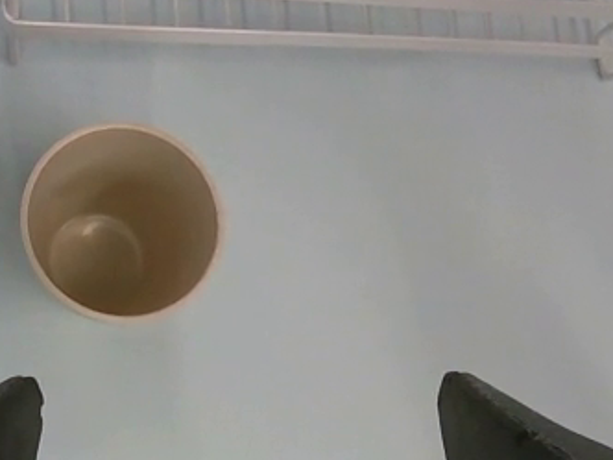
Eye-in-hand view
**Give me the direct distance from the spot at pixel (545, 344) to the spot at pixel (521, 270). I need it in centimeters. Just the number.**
5

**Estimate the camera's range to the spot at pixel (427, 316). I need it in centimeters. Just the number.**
44

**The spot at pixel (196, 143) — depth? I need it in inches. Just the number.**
16

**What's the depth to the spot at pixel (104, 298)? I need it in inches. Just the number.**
14

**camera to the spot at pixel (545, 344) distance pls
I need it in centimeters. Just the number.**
46

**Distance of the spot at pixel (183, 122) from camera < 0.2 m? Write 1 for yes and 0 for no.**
0

